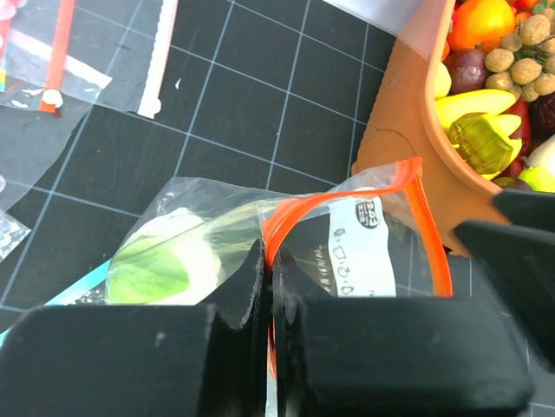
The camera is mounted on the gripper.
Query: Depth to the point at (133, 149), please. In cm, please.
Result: approx. 36.2 cm
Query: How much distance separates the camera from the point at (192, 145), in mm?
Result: approx. 387 mm
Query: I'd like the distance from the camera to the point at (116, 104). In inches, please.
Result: approx. 14.4 in
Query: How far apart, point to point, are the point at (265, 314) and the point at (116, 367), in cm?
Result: approx. 7.5 cm
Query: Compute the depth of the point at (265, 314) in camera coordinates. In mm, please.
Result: approx. 103 mm
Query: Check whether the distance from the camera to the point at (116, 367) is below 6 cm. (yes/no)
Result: yes
